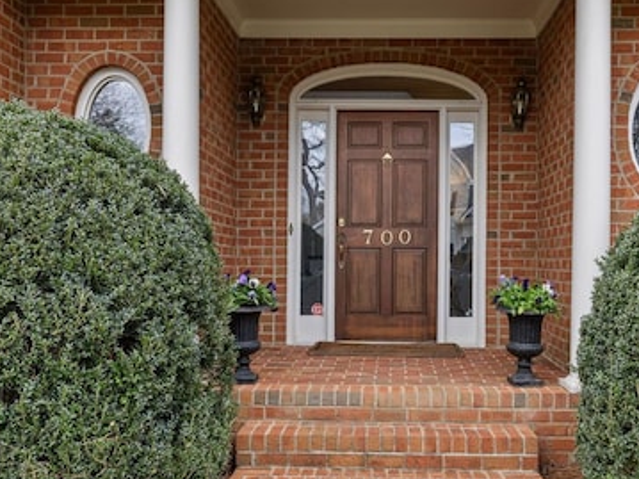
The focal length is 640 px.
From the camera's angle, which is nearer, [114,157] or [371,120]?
[114,157]

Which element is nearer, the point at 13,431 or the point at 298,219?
the point at 13,431

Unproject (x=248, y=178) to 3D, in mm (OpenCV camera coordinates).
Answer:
(-584, -509, 5603)

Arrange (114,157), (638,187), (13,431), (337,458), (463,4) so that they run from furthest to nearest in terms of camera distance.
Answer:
(463,4)
(638,187)
(337,458)
(114,157)
(13,431)

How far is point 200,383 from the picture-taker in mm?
2671

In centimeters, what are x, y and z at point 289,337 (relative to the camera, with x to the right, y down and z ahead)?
(-24, 83, 548)

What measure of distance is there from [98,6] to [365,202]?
8.03 ft

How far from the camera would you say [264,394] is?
3631mm

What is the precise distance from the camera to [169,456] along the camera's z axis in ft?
8.14

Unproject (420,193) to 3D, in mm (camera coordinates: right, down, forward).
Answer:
(883, -398, 5489)

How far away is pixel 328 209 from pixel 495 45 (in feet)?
6.50

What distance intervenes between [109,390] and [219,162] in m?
2.99

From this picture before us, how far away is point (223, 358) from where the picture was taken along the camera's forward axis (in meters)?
2.86

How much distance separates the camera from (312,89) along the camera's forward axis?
5634 millimetres

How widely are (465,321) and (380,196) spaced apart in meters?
1.30

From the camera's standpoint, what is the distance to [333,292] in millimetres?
5544

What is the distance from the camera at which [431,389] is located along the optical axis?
3563 millimetres

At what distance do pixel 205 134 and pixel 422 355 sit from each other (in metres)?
2.27

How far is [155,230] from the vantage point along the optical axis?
254cm

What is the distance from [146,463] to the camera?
2.43m

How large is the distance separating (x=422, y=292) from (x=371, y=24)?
2.30 metres

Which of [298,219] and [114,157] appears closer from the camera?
[114,157]

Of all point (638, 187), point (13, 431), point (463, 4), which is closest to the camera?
point (13, 431)
